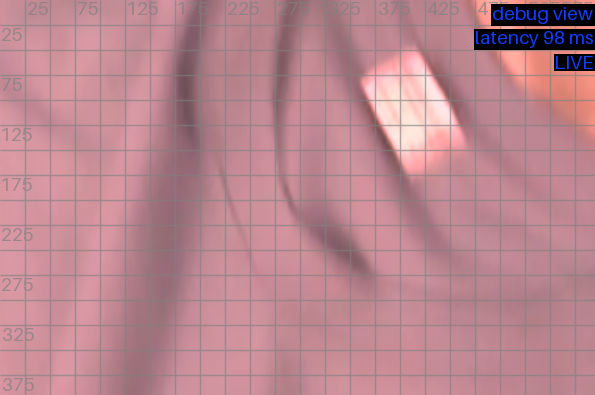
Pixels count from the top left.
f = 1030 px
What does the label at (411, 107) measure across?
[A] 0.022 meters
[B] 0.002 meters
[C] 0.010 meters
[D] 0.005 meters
A
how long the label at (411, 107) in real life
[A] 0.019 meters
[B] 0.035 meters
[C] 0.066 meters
B
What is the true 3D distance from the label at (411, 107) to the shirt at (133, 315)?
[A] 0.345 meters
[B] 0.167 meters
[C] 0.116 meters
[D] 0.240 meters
C
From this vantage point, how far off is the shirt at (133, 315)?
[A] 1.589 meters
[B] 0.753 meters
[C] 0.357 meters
C
